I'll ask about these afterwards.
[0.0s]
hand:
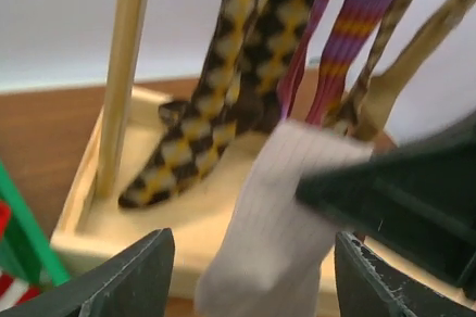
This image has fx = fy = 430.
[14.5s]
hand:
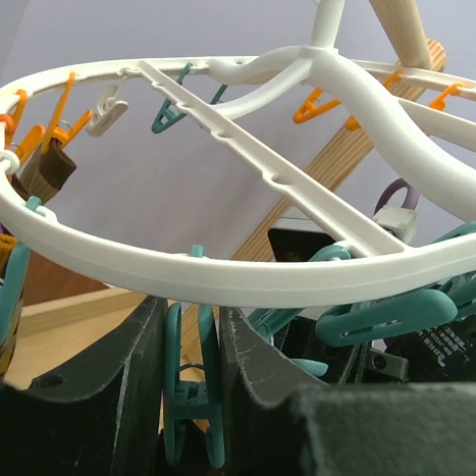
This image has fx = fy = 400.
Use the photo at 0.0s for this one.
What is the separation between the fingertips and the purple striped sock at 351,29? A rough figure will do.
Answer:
That's about 318 mm.
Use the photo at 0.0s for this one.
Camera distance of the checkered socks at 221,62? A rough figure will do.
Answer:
The depth is 321 mm.
